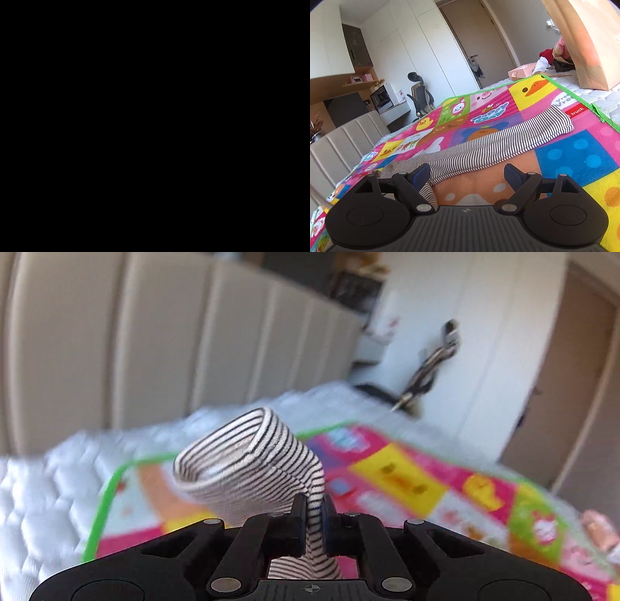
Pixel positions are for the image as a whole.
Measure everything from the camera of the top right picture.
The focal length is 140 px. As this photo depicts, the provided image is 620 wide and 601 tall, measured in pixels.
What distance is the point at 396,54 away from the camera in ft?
6.335

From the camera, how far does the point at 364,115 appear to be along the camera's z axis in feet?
3.680

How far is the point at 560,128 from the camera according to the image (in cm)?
18.8

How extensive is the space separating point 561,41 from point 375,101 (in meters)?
2.562

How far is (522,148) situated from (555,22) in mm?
438

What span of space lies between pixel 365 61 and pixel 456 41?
1.570m

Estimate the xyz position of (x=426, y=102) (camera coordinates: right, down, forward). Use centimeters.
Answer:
(-58.4, -41.4, 200.9)

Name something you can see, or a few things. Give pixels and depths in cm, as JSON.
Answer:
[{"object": "colourful play mat", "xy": [581, 155], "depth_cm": 13.5}, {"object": "striped garment", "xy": [503, 143], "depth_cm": 23.7}]

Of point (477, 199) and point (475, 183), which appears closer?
point (477, 199)

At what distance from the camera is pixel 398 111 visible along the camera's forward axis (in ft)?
6.264

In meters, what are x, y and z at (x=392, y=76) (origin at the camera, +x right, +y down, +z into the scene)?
(-1.234, -0.915, 2.066)

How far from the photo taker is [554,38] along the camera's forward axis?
109.1 centimetres

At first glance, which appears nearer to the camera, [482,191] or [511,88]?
[482,191]

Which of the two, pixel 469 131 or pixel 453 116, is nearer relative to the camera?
pixel 469 131

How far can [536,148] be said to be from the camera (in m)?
0.201

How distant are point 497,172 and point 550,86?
31.6 centimetres

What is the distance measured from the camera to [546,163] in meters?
0.164

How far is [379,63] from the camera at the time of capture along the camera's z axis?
197.3 centimetres
